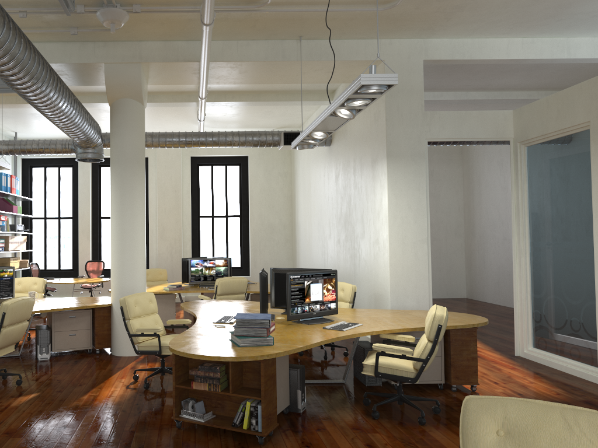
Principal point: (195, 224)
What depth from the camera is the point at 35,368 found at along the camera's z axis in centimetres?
671

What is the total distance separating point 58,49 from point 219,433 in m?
5.50

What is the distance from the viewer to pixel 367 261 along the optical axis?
26.4 feet

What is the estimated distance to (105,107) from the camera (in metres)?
10.2

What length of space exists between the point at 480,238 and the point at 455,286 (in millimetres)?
1545

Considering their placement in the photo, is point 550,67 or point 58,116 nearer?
point 58,116

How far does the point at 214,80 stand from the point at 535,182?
185 inches

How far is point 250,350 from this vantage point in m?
4.24

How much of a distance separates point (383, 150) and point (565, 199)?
223cm

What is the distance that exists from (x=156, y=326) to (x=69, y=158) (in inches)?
360

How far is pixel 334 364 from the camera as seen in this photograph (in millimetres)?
6756

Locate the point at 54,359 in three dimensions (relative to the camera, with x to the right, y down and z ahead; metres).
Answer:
(-1.98, 1.90, 7.27)

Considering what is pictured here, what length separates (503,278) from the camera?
1234 centimetres

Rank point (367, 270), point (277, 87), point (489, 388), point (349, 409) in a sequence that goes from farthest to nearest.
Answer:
point (277, 87) > point (367, 270) > point (489, 388) > point (349, 409)

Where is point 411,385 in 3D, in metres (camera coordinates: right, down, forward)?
(2.41, 1.80, 5.78)

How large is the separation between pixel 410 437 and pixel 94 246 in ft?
36.1

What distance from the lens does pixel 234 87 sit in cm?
950

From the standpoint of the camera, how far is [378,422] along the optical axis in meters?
4.64

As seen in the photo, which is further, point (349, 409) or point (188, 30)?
point (188, 30)

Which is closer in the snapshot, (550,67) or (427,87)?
(550,67)

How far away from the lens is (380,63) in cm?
739

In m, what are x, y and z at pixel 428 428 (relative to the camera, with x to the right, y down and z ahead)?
(2.01, 1.77, 4.47)

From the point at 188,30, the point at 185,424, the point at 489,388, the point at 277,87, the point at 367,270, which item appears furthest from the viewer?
the point at 277,87
